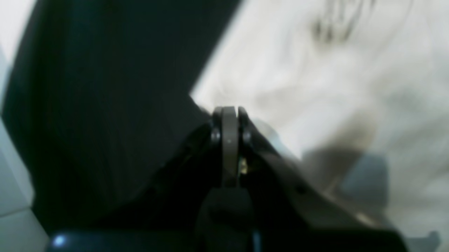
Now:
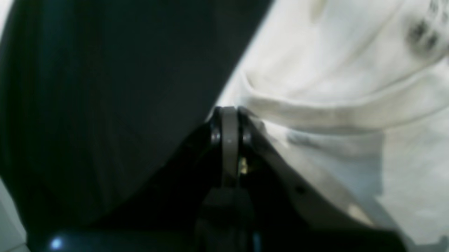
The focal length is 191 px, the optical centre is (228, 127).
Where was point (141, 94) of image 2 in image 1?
[142, 60]
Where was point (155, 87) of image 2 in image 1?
[154, 54]
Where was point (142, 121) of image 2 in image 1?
[142, 83]
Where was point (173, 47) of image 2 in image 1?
[169, 20]
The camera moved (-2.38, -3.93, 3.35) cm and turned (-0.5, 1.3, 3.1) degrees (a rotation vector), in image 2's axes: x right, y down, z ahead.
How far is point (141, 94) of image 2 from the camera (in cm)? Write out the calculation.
In image 1: (142, 60)
Lens distortion: small
Corrected for the turn = (142, 60) rotated by (0.5, -1.3, -3.1) degrees = (133, 62)
Parallax in y = 62 - 94 = -32 px
Pixels from centre = 62 - 127 = -65 px
Depth = (focal length · move down - pixels from centre · move ahead) / parallax = (191 · (-3.93) - (-65) · 3.35) / (-32) = (-750.63 - (-217.75)) / (-32) = -532.88 / (-32) = 16.7 cm
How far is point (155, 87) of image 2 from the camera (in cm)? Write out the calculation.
In image 1: (154, 54)
Lens distortion: small
Corrected for the turn = (154, 54) rotated by (0.5, -1.3, -3.1) degrees = (145, 56)
Parallax in y = 56 - 87 = -31 px
Pixels from centre = 56 - 127 = -71 px
Depth = (focal length · move down - pixels from centre · move ahead) / parallax = (191 · (-3.93) - (-71) · 3.35) / (-31) = (-750.63 - (-237.85)) / (-31) = -512.78 / (-31) = 16.5 cm
